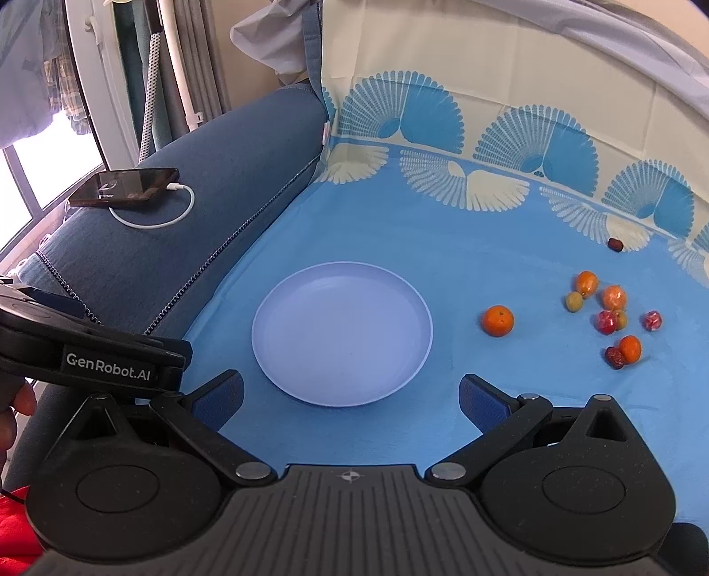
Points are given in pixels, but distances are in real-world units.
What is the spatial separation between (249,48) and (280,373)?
71.8 cm

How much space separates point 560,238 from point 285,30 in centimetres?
72.5

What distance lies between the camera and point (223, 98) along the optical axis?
907mm

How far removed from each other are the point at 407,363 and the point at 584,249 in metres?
0.394

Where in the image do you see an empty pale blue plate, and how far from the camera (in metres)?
[301, 380], 0.338 metres

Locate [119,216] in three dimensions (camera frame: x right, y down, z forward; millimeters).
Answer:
(-272, -94, 311)

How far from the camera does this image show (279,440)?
0.977 ft

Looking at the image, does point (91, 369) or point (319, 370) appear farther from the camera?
point (319, 370)

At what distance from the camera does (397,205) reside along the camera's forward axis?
1.850 feet

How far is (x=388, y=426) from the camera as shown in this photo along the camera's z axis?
11.99 inches

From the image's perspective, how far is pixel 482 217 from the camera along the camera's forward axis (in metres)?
0.533

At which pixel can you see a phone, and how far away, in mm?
[126, 186], 326 mm

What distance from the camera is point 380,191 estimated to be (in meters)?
0.598

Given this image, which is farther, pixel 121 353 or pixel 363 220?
pixel 363 220

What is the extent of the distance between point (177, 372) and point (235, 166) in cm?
39.2

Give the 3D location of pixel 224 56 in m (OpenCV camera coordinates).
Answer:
(-0.418, -0.782, 0.815)

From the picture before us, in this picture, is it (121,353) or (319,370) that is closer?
(121,353)

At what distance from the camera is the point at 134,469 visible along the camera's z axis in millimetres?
49

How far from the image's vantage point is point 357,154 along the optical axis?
26.21 inches
